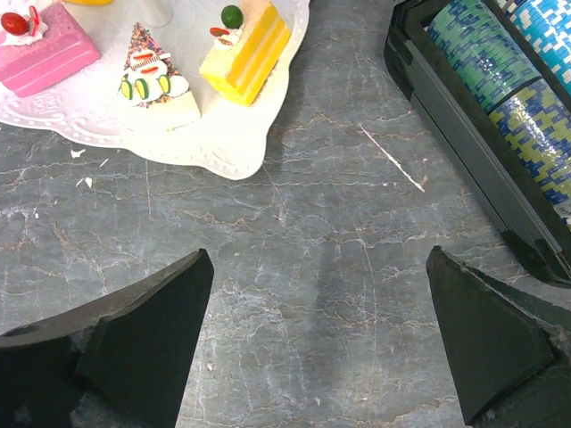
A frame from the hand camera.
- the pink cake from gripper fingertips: 26 centimeters.
